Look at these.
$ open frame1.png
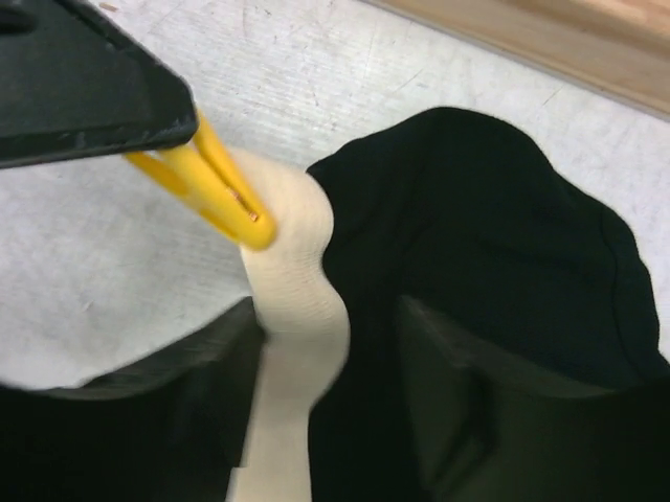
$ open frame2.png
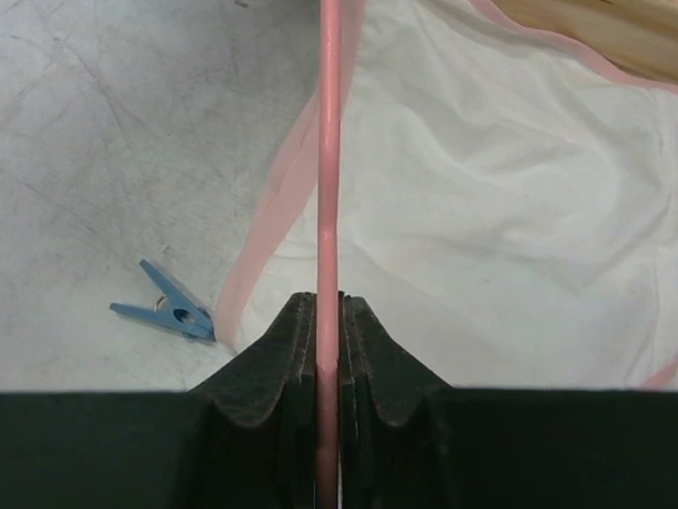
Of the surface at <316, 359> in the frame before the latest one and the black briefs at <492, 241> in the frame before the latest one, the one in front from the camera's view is the surface at <316, 359> in the frame before the latest one.
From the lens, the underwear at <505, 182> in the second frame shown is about 28 centimeters away.
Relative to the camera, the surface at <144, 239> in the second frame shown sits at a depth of 28 centimeters.
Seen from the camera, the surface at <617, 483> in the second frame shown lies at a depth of 3 centimeters.
